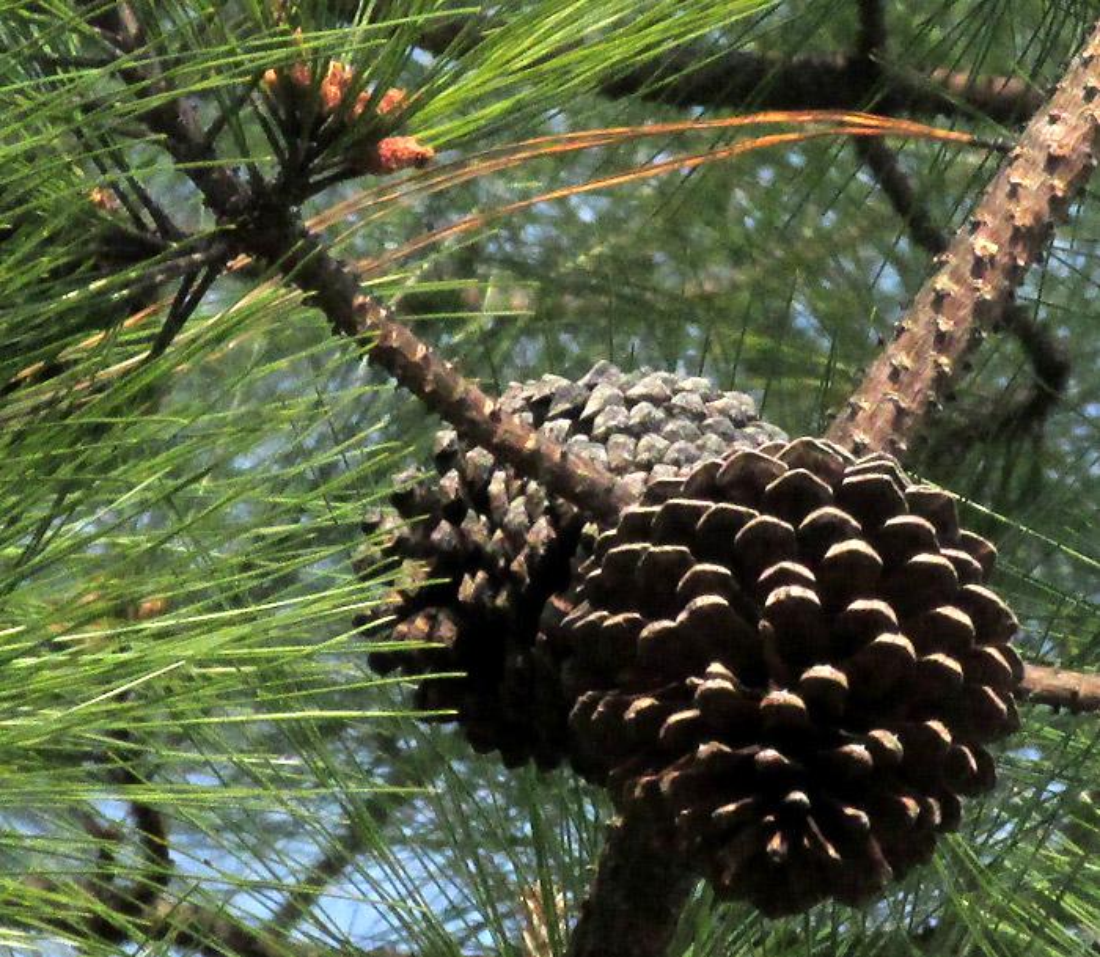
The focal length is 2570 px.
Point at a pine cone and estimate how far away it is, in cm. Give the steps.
Position in the image: (791, 670)
Endpoints: (729, 458), (861, 901)
Size in the image = √((861 − 729)² + (901 − 458)²) = 462 px
Actual size ≈ 8.9 cm
Distance from the camera = focal length × actual size / size in the image = 2570 × 8.9 / 462 = 49.5 cm
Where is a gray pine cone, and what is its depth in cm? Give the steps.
Position in the image: (530, 547)
Endpoints: (417, 704), (659, 374)
Size in the image = √((659 − 417)² + (704 − 374)²) = 409 px
Actual size ≈ 8.9 cm
Distance from the camera = focal length × actual size / size in the image = 2570 × 8.9 / 409 = 55.9 cm
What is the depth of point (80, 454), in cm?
48.6
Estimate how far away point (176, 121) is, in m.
0.483
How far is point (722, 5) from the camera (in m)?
0.510
